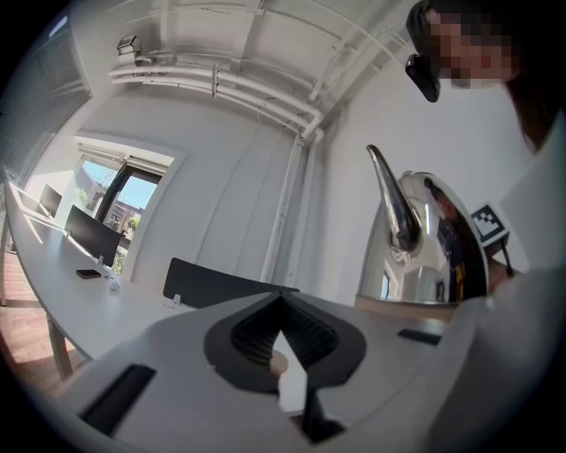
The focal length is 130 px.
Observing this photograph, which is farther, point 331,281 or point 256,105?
point 256,105

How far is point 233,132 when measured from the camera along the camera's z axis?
4.141 feet

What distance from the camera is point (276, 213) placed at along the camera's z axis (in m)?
1.125

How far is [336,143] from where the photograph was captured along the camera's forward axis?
5.095ft

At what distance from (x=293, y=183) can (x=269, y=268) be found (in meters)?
0.841

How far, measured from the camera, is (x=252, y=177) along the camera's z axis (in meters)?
1.213

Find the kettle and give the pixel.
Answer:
(424,257)

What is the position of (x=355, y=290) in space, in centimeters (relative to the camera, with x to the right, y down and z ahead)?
(47.3, 41.8, 75.3)

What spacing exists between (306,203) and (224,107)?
1.656 metres

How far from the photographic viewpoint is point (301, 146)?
4.967 feet

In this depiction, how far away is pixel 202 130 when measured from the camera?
1126mm

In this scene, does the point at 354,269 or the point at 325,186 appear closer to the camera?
the point at 354,269

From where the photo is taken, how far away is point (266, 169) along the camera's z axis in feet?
4.254

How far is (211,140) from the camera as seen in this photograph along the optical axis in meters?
1.142

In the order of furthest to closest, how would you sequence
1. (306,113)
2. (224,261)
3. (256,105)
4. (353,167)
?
(306,113)
(256,105)
(353,167)
(224,261)

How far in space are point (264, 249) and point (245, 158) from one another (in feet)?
2.993

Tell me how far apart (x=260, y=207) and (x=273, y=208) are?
124 mm

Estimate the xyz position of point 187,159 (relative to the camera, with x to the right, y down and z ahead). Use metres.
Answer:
(-0.876, -0.615, 1.003)
